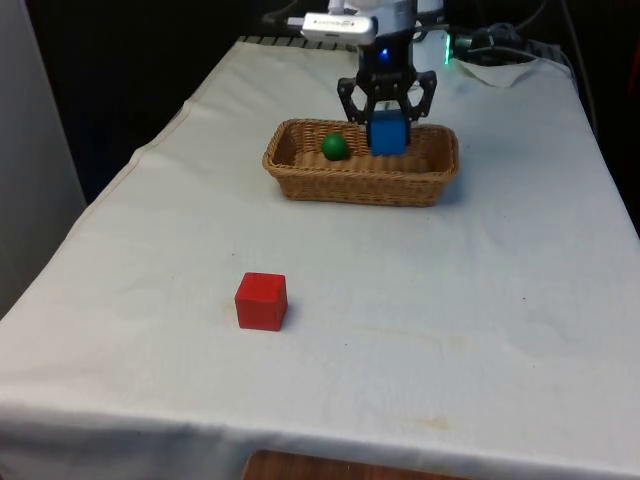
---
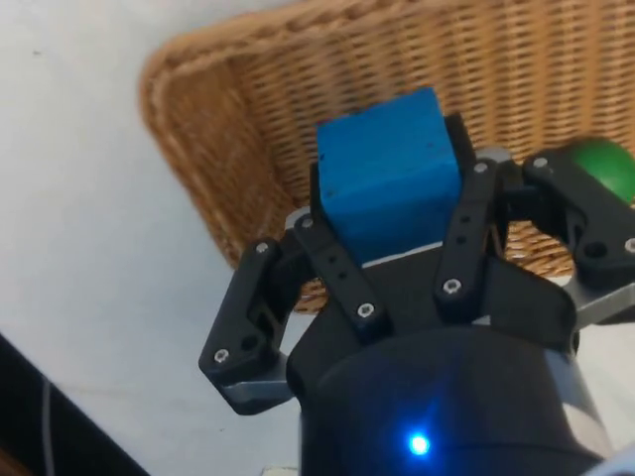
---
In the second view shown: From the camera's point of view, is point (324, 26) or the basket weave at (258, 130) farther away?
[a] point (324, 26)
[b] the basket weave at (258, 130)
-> [b]
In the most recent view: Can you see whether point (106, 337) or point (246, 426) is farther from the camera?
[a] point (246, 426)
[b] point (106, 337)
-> [a]
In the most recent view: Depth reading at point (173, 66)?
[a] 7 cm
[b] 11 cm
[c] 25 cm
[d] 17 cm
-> [c]
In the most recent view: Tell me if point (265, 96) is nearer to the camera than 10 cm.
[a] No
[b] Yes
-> [a]
